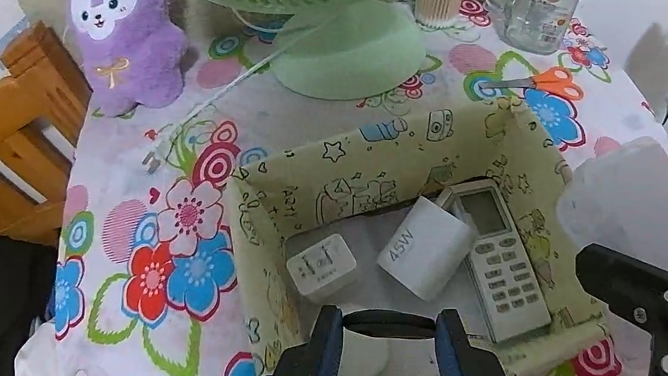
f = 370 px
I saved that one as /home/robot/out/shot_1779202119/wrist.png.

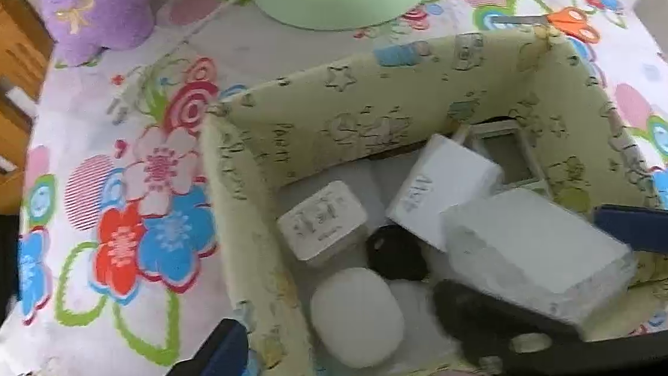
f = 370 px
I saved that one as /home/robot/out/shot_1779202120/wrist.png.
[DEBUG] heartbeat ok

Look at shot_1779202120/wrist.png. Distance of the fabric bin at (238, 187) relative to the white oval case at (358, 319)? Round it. 0.09 m
